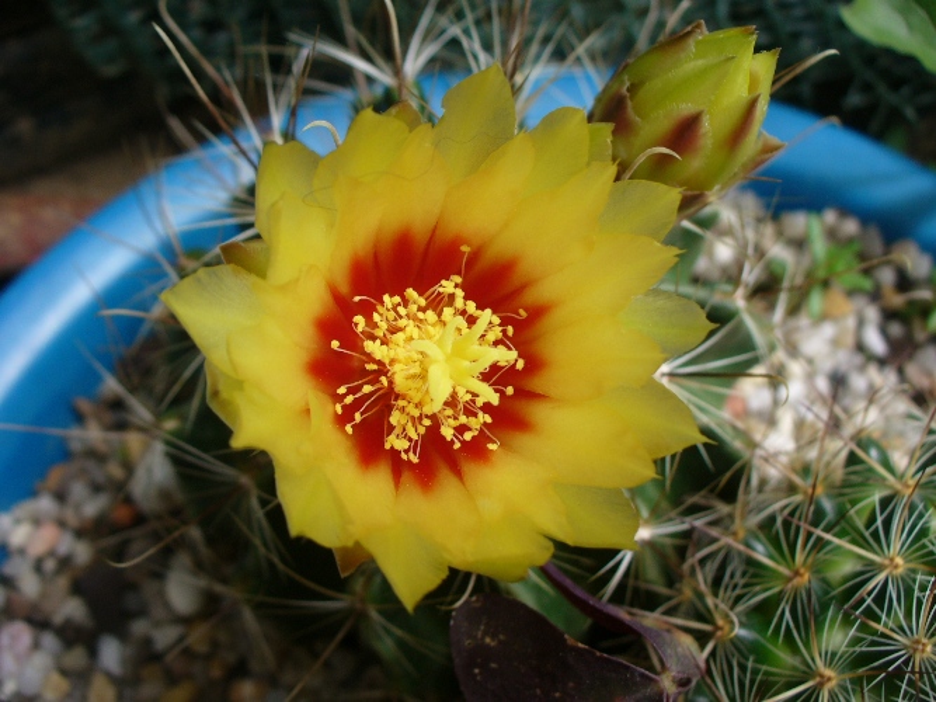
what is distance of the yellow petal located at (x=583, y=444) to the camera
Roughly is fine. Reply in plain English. Maybe 0.18 m.
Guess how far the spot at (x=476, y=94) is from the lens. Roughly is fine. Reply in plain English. That's 0.17 m.
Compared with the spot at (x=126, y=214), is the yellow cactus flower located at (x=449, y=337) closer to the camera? Yep
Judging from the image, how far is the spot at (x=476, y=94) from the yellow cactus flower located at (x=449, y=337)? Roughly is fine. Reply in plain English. The distance is about 0.03 m.
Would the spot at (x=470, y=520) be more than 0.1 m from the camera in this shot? Yep
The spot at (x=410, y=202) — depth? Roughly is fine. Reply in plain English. It's roughly 0.18 m from the lens.
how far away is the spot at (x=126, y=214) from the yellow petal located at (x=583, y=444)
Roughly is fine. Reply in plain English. Roughly 0.13 m.
